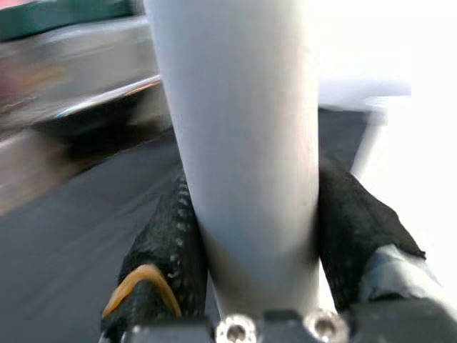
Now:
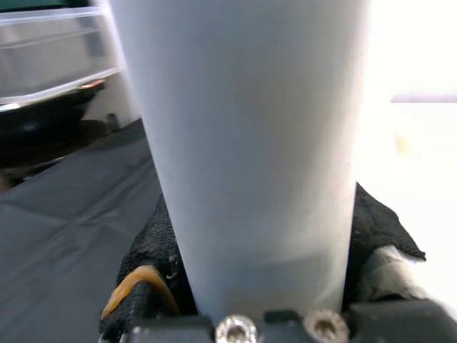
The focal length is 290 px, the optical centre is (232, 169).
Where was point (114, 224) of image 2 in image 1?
hidden
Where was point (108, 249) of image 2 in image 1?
hidden
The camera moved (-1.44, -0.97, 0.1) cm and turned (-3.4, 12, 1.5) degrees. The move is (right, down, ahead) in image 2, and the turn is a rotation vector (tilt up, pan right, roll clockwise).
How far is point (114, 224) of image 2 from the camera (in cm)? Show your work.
Same point in image 1: hidden, so can't triangulate
Estimated depth ≈ 25.9 cm
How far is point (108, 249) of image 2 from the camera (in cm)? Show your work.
Same point in image 1: hidden, so can't triangulate
Estimated depth ≈ 23.6 cm
